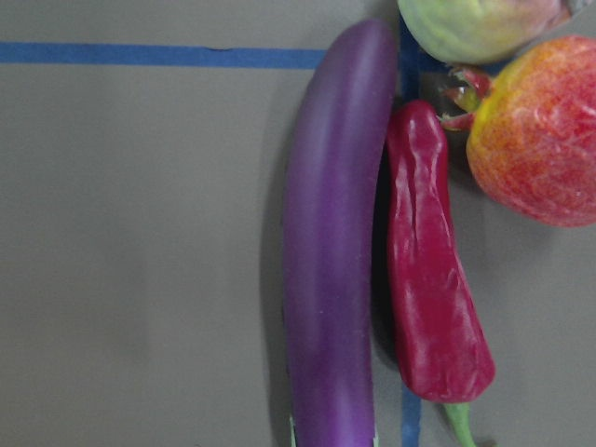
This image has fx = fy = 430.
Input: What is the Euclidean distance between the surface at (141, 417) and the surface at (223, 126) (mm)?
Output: 145 millimeters.
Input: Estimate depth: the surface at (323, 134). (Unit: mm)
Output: 179 millimeters.
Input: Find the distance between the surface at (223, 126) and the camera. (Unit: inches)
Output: 8.2 inches.
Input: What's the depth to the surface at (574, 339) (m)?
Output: 0.222 meters.
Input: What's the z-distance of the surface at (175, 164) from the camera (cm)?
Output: 20.7 centimeters.
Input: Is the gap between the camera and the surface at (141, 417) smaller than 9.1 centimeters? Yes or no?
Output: No.
